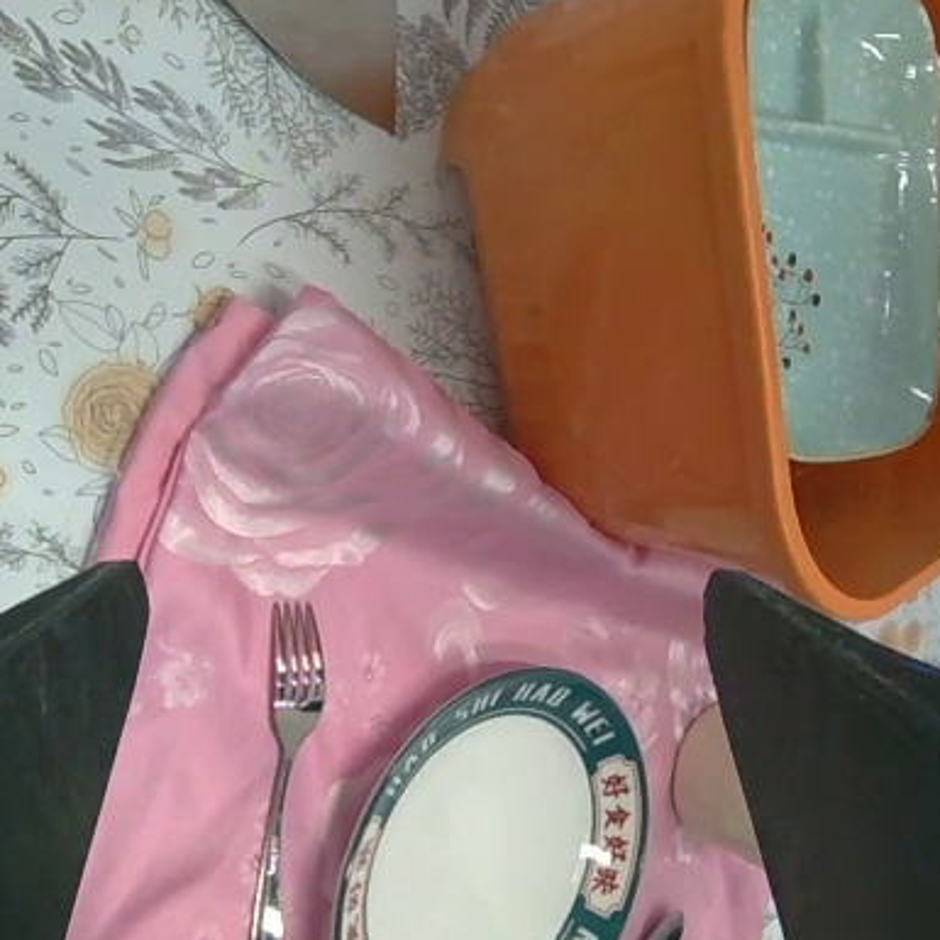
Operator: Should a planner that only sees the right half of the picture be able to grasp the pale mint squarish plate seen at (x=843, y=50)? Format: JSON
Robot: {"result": "yes"}
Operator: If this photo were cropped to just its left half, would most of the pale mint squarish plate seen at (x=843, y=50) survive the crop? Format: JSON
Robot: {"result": "no"}
